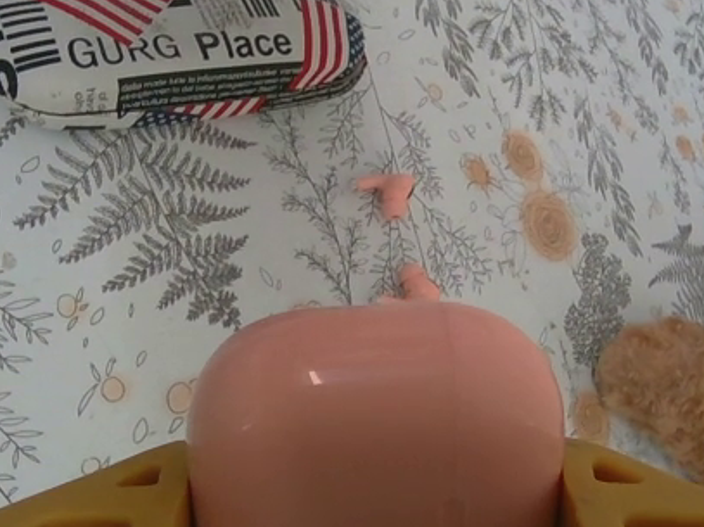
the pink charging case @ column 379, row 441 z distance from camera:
0.073 m
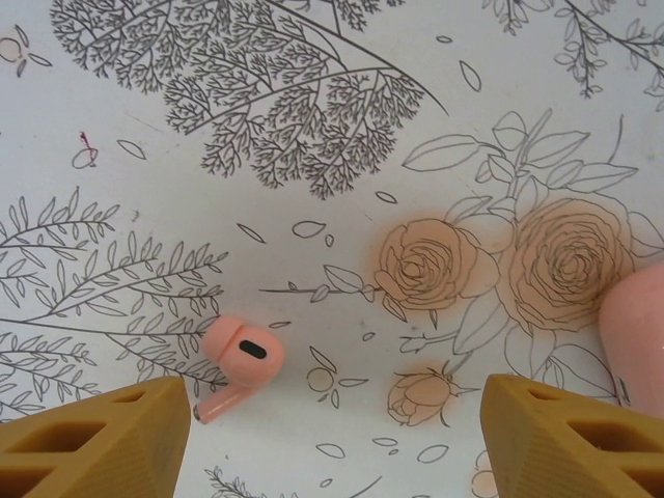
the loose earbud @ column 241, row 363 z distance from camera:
0.104 m
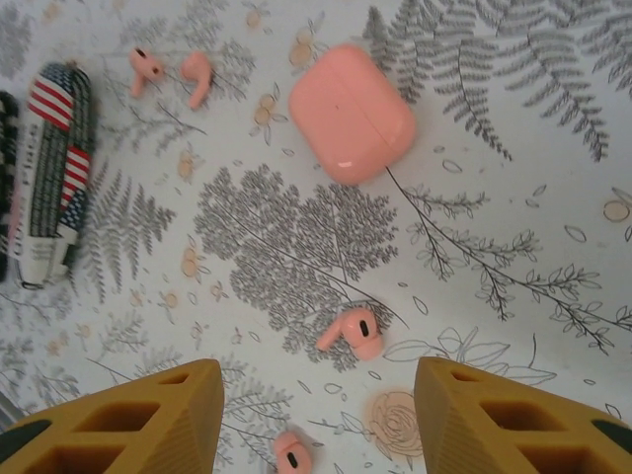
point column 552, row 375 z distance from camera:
0.140 m
